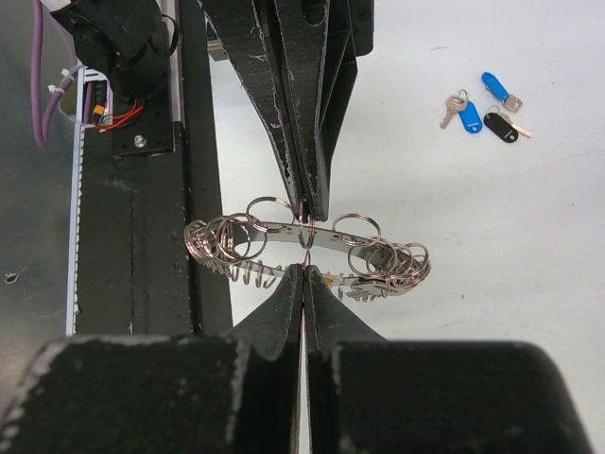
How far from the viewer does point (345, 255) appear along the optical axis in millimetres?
411

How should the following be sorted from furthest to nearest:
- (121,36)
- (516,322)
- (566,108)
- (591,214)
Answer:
(566,108) → (591,214) → (516,322) → (121,36)

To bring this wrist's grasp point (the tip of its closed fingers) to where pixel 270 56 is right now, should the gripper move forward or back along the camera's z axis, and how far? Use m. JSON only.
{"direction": "back", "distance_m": 0.018}

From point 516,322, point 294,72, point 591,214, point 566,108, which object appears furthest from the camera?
point 566,108

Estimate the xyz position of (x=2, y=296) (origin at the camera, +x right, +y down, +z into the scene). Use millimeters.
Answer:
(-323, 71, 388)

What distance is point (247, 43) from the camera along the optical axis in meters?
0.129

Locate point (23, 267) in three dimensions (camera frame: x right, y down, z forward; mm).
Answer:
(-309, 41, 398)

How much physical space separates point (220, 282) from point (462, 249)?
0.897ft

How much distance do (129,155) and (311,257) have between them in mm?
250

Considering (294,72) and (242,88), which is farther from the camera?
(242,88)

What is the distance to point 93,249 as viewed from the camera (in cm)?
40.3

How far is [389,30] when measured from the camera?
1.687ft

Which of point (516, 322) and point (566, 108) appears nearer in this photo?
point (516, 322)

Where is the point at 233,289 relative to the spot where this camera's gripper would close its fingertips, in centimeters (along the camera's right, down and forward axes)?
(-7.8, 4.9, 25.1)

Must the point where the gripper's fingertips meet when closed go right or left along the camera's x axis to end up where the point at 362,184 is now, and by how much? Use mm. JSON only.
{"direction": "right", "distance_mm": 68}

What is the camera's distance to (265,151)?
453 mm

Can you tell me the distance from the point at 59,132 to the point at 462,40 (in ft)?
1.793

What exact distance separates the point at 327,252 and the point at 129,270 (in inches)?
8.52

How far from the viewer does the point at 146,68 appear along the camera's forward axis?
1.374 ft

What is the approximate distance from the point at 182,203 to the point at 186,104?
0.144 m

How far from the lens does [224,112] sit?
47.0cm

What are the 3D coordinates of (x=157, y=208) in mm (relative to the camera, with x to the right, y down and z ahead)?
(-170, -24, 420)

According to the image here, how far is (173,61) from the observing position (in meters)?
0.481

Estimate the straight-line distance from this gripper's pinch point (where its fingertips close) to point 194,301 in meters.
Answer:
0.278

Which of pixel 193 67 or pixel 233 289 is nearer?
pixel 233 289

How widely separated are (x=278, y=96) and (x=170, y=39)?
1.442 feet

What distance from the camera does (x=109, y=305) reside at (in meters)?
0.385
